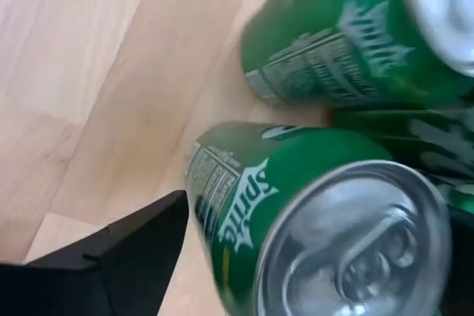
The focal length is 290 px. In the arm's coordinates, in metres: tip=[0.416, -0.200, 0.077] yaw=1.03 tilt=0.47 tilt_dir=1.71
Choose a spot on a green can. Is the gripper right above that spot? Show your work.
Green can: at (332, 211)
Going straight down, the gripper lands at: (284, 206)
Error right in the picture ≈ -0.009 m, ignoring height (the point only appears right of the landing spot because of the viewpoint)
Error up in the picture ≈ 0.009 m
Picture right, in the arm's axes = (cos(yaw), sin(yaw)) = (cos(1.03), sin(1.03)) = (0.515, 0.857)
Picture up, in the arm's axes = (-sin(yaw), cos(yaw)) = (-0.857, 0.515)
Move = error right * picture right + error up * picture up = -0.009 * (0.515, 0.857) + 0.009 * (-0.857, 0.515) = (-0.012, -0.003) m
Target = tip + move = (0.416, -0.200) + (-0.012, -0.003) = (0.404, -0.203) m
Distance to move = sqrt((-0.012)^2 + (-0.003)^2) = 0.012 m
Lined up (within 0.02 m)? 0.012 < 0.02, so yes
